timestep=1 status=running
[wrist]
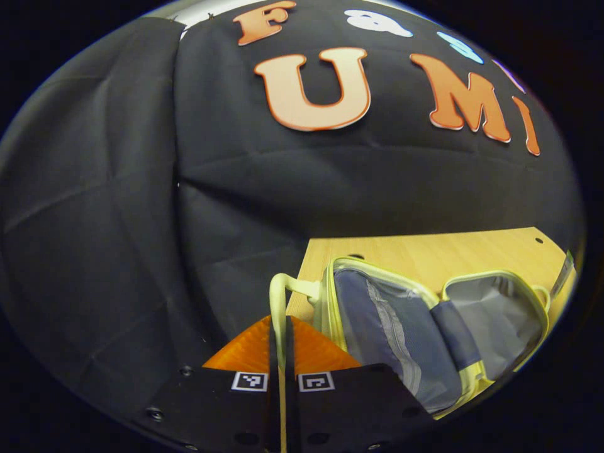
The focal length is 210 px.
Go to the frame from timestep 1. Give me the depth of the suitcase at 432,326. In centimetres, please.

22.8 cm.

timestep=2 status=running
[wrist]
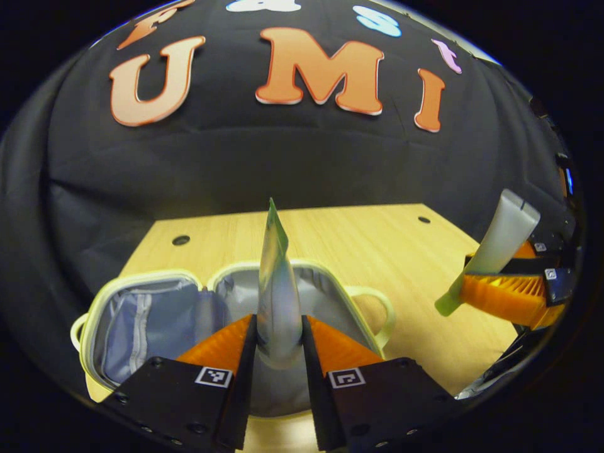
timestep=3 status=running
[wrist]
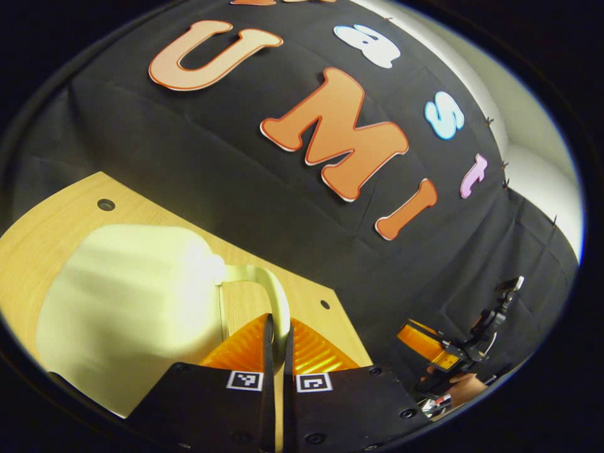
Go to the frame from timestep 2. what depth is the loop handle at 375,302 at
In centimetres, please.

37.0 cm.

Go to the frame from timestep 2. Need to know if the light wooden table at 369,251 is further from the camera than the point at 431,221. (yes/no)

No.

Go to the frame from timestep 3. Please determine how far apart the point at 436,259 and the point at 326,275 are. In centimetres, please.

60.4 cm.

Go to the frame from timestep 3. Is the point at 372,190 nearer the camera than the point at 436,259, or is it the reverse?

The point at 372,190.

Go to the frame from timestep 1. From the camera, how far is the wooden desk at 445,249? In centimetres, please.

53.0 cm.

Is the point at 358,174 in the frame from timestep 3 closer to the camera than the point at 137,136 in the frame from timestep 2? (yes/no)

No.

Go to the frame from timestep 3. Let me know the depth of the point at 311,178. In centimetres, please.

60.2 cm.

